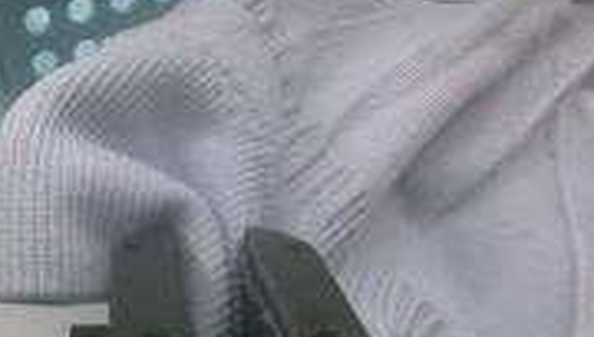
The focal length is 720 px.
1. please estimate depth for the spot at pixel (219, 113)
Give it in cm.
Approx. 13.3 cm.
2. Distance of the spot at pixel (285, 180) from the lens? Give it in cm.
Approx. 16.5 cm.
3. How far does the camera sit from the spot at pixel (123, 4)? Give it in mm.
Approx. 241 mm.
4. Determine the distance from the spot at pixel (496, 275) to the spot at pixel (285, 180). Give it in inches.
Approx. 2.6 in.
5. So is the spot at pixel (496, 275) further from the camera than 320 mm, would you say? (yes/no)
No.
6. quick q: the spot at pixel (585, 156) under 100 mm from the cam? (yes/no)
No.
